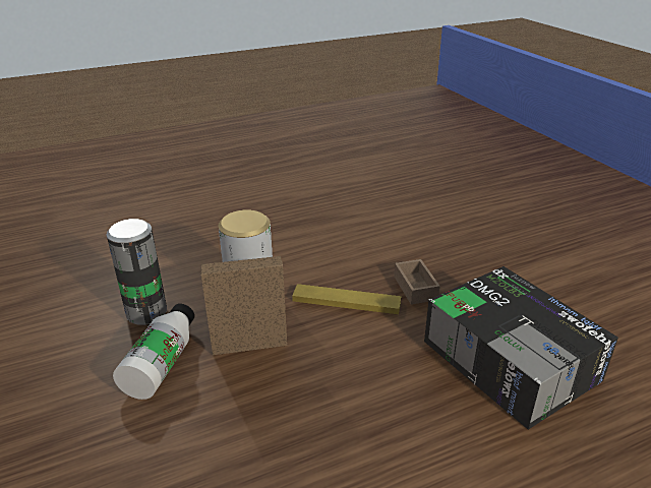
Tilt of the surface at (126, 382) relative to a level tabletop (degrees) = 90
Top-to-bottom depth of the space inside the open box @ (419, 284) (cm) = 2.0
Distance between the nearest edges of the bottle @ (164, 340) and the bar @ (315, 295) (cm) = 13.5
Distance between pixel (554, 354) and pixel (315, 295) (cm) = 31.7
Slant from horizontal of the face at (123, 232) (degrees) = 0
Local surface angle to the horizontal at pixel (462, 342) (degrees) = 90
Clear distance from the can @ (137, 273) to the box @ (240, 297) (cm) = 8.8
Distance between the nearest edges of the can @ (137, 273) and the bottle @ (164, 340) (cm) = 2.4
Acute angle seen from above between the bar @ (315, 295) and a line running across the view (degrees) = 12
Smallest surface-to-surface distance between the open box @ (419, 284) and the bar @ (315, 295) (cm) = 1.1
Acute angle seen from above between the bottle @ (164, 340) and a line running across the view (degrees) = 76
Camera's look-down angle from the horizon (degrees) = 32
